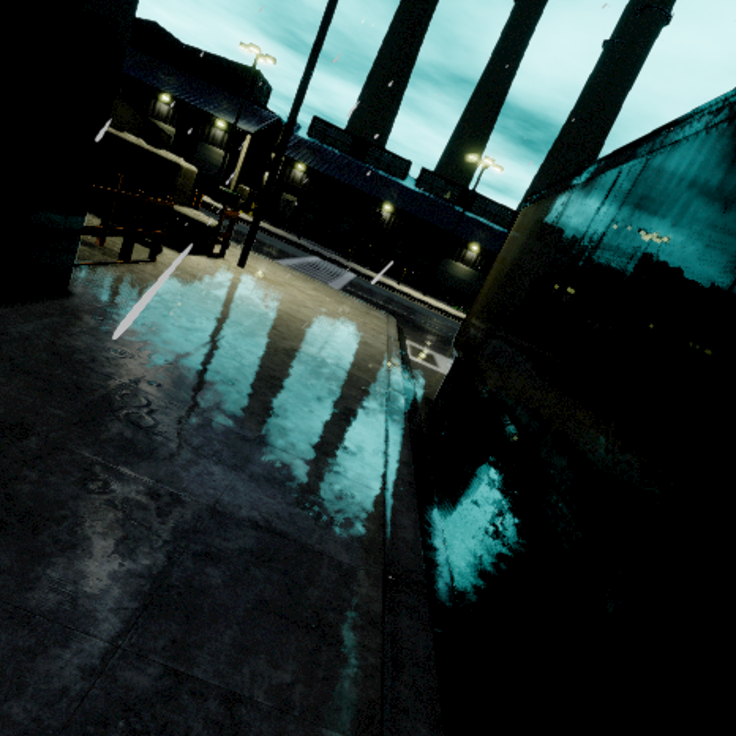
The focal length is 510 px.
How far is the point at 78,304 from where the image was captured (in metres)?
5.83

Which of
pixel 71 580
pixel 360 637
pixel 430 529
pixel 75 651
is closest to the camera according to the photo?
pixel 75 651

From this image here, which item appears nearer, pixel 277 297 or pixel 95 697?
pixel 95 697

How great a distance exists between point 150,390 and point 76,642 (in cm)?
279

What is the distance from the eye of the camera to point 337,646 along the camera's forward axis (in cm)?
262

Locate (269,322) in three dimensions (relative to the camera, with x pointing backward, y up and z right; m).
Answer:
(-9.02, 0.77, -1.77)

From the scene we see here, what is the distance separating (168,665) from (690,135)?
15.3ft

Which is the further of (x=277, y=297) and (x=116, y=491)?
(x=277, y=297)

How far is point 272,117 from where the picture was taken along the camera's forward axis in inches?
1708

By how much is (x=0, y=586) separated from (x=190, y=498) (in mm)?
1258

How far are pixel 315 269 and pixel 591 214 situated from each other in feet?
66.8

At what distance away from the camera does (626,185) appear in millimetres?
4617

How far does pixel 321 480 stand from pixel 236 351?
2.98 meters

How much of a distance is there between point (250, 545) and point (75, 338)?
3.11 meters

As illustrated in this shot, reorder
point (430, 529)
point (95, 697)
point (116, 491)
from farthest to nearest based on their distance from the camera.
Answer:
point (430, 529), point (116, 491), point (95, 697)

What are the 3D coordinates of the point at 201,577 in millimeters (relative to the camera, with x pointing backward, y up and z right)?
(-2679, -1157, -922)

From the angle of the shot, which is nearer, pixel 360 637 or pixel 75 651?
pixel 75 651

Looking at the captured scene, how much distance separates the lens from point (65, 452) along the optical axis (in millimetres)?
3194

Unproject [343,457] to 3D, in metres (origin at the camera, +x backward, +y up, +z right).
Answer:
(-4.99, -0.90, -0.25)

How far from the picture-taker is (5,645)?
6.22ft

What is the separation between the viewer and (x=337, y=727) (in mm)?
2173

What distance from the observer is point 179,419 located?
4268 millimetres

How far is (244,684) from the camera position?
2.18m
